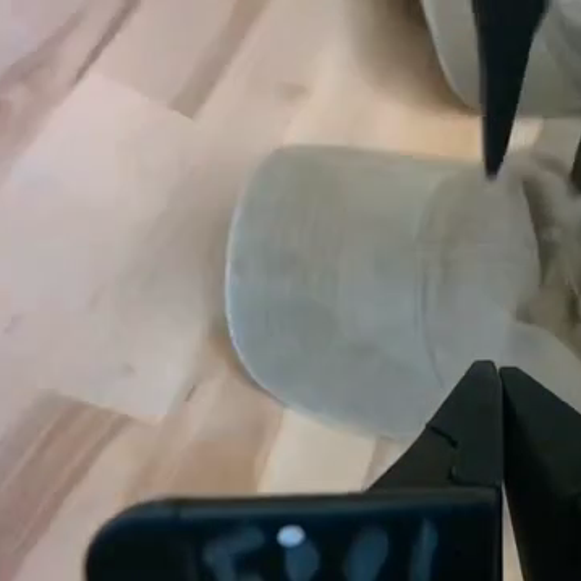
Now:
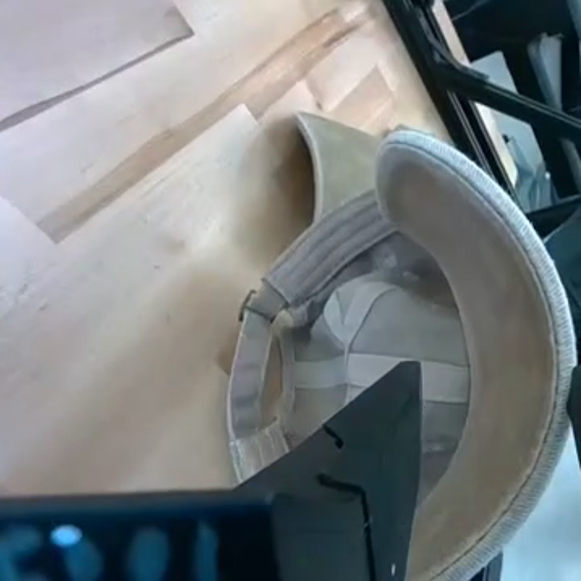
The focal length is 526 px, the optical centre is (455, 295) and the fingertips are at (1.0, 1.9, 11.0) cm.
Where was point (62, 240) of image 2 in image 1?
[199, 113]
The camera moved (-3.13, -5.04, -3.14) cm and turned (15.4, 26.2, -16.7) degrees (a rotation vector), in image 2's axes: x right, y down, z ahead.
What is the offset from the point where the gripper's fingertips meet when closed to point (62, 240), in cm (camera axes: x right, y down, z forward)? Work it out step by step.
In image 1: (199, 113)
Lens distortion: small
Corrected for the turn = (199, 113) rotated by (-15.4, -26.2, 16.7) degrees = (-90, 97)
Disparity in x = -90 − 62 = -152 px
Pixels from centre = -90 − 455 = -545 px
Depth = (focal length × move right − pixels from centre × move ahead) ÷ disparity = (526 × (-3.13) − (-545) × (-3.14)) ÷ (-152) = (-1646.38 − 1711.3) ÷ (-152) = -3357.68 ÷ (-152) = 22.1 cm
Right of the camera ≈ -16.8 cm
Down from the camera ≈ -2.4 cm
Offset = (right, down, depth) − fingertips = (-16.8, -2.4, 22.1) − (1.0, 1.9, 11.0) = (-17.8, -4.3, 11.1) cm
Between the fingers? no
